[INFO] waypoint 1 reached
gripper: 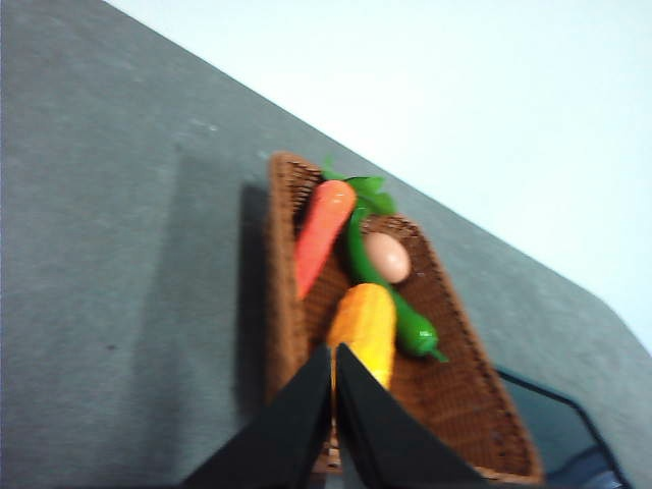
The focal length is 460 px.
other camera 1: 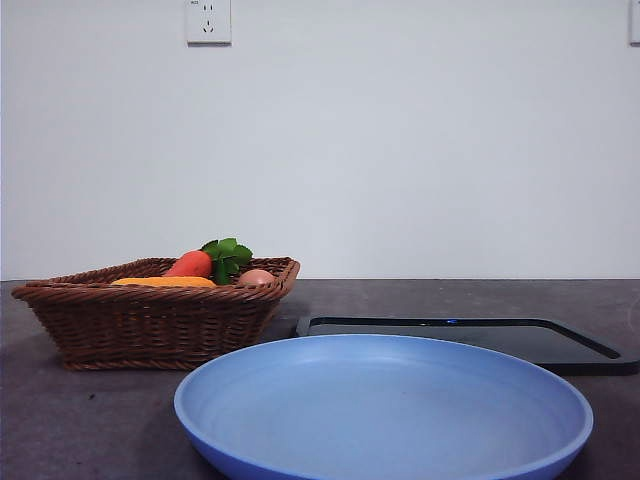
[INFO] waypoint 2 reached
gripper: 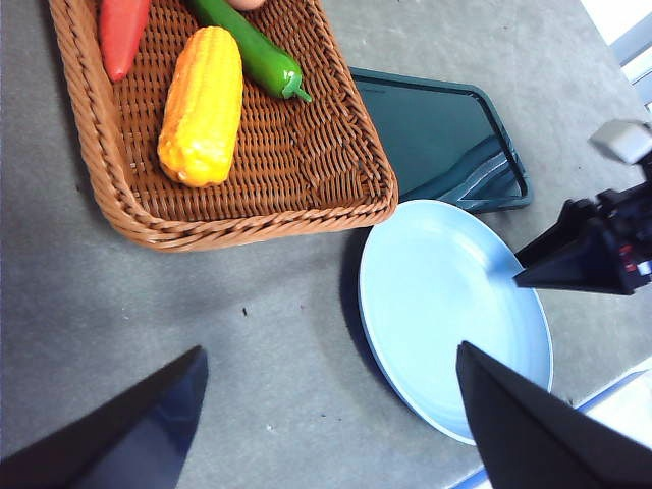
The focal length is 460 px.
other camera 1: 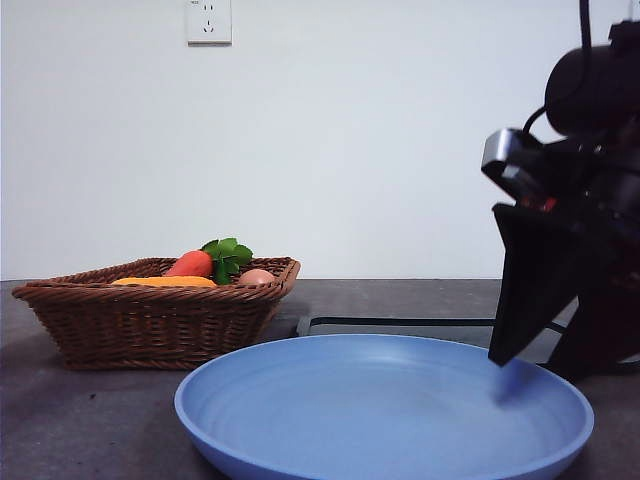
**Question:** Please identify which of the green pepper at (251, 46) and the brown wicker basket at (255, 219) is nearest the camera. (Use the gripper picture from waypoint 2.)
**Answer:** the brown wicker basket

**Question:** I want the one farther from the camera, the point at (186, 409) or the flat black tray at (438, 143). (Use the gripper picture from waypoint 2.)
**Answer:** the flat black tray at (438, 143)

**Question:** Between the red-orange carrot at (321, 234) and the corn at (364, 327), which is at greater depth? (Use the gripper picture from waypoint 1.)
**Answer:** the red-orange carrot

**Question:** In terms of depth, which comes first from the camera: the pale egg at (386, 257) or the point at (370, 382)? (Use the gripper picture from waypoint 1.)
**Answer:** the point at (370, 382)

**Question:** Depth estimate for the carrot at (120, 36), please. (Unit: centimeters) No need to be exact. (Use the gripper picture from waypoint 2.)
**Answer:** approx. 30 centimetres

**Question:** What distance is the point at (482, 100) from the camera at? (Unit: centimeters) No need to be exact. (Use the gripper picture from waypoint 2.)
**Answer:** approx. 57 centimetres

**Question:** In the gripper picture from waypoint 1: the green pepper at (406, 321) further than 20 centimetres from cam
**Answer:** yep

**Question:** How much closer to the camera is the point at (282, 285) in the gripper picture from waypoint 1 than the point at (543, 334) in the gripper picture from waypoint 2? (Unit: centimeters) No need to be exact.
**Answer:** 13 centimetres

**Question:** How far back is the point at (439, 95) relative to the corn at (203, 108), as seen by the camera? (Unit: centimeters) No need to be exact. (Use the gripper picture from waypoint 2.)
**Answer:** approx. 26 centimetres

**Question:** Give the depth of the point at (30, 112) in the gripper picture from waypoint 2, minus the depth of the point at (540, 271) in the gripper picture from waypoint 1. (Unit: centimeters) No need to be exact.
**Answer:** -69 centimetres

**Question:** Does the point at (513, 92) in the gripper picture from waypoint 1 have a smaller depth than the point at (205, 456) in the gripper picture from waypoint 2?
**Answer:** nope

